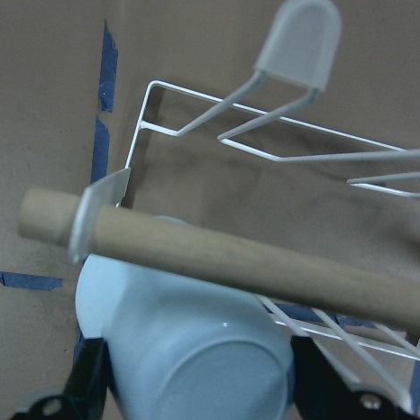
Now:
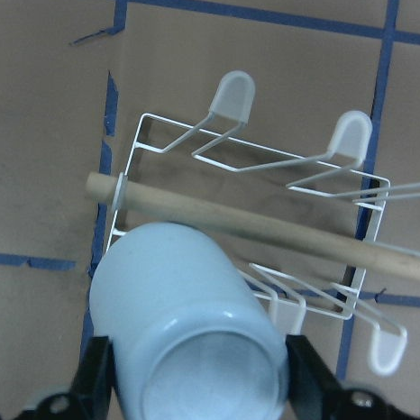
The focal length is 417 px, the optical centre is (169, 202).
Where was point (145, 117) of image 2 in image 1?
[154, 86]
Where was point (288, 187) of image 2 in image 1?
[351, 183]
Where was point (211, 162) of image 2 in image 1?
[245, 149]
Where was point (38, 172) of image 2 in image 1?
[11, 161]
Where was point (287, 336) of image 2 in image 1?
on the gripper
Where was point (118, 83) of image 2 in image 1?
[118, 39]
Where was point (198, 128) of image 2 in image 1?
[232, 102]
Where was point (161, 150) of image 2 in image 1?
[176, 131]
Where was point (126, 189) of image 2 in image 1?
[97, 221]
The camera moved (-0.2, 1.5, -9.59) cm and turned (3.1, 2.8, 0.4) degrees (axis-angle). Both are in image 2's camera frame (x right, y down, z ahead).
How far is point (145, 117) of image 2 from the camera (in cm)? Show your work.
In image 1: (154, 86)
Lens distortion: small
Corrected for the turn = (154, 86) rotated by (-3.1, -2.8, -0.4) degrees = (133, 110)
Parallax in x = 133 - 145 = -12 px
Pixels from centre = 133 - 169 = -36 px
Depth = (focal length * move right - pixels from centre * move ahead) / parallax = (417 * (-0.2) - (-36) * (-9.59)) / (-12) = (-83.4 - 345.24) / (-12) = -428.64 / (-12) = 35.7 cm
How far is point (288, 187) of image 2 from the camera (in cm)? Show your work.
In image 1: (351, 183)
Lens distortion: small
Corrected for the turn = (351, 183) rotated by (-3.1, -2.8, -0.4) degrees = (327, 205)
Parallax in x = 327 - 288 = 39 px
Pixels from centre = 327 - 169 = 158 px
Depth = (focal length * move right - pixels from centre * move ahead) / parallax = (417 * (-0.2) - 158 * (-9.59)) / 39 = (-83.4 - (-1515.22)) / 39 = 1431.82 / 39 = 36.7 cm
